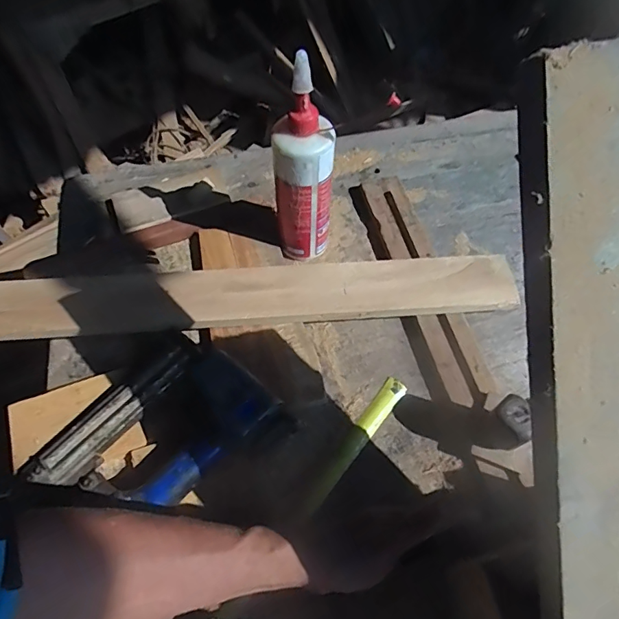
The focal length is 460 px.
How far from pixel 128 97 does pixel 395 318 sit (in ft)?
4.501

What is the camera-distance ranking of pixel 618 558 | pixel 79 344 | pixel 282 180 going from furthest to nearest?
pixel 79 344
pixel 282 180
pixel 618 558

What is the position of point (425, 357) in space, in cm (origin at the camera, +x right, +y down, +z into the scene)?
(13.1, 5.5, 52.2)

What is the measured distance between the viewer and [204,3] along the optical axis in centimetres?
133.9

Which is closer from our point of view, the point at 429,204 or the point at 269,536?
the point at 269,536

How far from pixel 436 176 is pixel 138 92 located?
122.4 centimetres

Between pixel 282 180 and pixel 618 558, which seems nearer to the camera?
pixel 618 558

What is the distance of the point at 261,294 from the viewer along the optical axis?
53.5 cm

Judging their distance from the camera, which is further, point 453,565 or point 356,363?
point 356,363

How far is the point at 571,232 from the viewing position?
0.536 feet

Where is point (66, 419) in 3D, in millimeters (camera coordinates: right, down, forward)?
(-253, 115, 479)

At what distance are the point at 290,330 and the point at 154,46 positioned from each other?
1.251 metres

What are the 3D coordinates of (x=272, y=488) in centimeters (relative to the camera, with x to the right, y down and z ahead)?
(-3.7, 17.8, 45.7)

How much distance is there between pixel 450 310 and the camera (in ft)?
1.752

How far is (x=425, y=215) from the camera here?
638 mm

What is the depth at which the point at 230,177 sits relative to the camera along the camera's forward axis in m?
0.675

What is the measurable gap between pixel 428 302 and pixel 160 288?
12.18 inches

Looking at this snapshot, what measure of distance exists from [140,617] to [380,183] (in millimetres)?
567

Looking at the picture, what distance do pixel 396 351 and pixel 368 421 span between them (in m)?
0.087

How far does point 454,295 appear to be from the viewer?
538 mm

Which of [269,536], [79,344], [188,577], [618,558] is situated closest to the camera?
[618,558]

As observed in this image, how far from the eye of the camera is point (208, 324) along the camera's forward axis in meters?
0.523

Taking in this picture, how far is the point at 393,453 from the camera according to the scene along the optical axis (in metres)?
0.483
